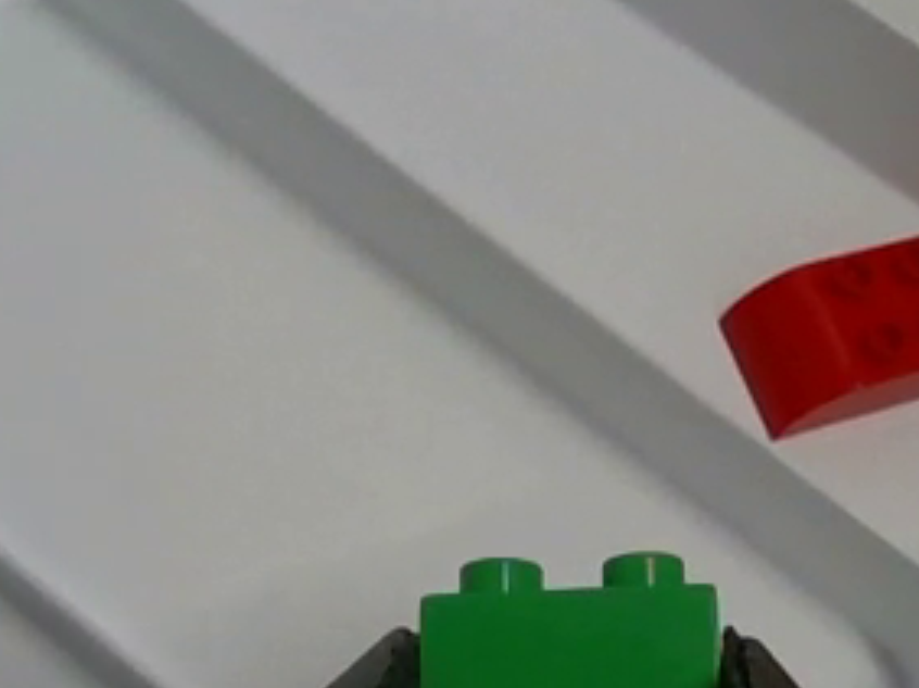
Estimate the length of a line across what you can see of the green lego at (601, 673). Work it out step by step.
Actual size ≈ 3.1 cm
Edges: (422, 678), (716, 670)
Apparent size = sqrt((716 - 422)^2 + (678 - 670)^2) = 294 px
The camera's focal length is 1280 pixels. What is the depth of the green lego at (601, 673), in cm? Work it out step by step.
Depth = focal length * actual size / apparent size = 1280 * 3.1 / 294 = 13.5 cm
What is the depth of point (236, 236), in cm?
27.3
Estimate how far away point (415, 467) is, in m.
0.26
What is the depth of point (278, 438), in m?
0.26
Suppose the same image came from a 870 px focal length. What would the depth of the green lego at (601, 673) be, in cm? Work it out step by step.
Depth = focal length * actual size / apparent size = 870 * 3.1 / 294 = 9.2 cm
